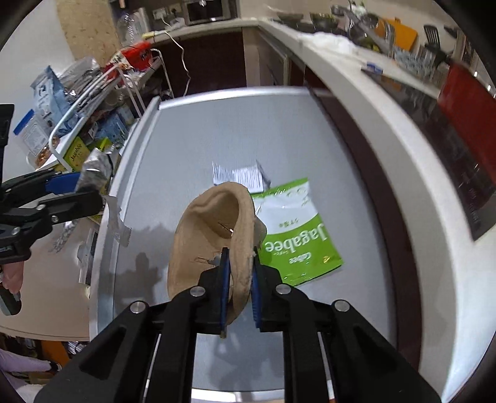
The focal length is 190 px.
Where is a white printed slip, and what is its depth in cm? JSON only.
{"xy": [238, 176], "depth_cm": 25.6}
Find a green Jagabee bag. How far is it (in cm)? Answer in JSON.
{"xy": [294, 229], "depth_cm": 20.1}
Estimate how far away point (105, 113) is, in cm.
56.0
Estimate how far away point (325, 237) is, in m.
0.191
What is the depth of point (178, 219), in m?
0.238
